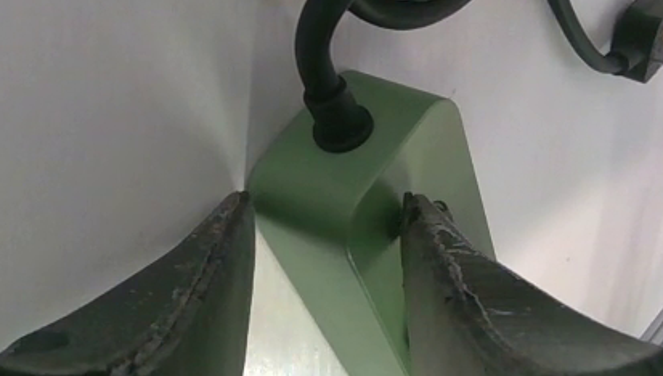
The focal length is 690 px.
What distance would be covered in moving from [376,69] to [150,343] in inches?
4.60

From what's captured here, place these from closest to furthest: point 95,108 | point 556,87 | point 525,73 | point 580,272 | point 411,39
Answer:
1. point 95,108
2. point 411,39
3. point 525,73
4. point 556,87
5. point 580,272

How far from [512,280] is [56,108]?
76 mm

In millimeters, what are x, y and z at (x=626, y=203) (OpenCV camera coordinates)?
(174, 8, 408)

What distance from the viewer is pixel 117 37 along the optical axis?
4.54 inches

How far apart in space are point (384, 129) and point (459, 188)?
31mm

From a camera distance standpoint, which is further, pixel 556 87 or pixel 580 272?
pixel 580 272

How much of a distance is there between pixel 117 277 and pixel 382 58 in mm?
86

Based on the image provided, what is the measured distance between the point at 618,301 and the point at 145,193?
1.337ft

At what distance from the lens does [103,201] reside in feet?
0.41

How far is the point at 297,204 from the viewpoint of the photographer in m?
0.14

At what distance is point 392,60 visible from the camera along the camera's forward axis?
18.0 centimetres

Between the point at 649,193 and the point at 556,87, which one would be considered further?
the point at 649,193

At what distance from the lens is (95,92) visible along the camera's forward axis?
116mm

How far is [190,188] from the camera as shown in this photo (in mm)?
139

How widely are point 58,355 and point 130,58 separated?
6.4 centimetres

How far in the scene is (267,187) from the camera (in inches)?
5.85

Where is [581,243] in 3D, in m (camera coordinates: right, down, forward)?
(0.129, 0.028, 0.357)

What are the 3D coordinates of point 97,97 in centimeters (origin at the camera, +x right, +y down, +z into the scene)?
(-4.0, -1.6, 11.6)

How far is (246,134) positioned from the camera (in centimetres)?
14.7

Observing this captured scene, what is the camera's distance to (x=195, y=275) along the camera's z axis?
0.10m

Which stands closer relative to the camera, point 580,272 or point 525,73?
point 525,73

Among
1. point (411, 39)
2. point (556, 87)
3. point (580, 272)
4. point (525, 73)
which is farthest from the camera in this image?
point (580, 272)
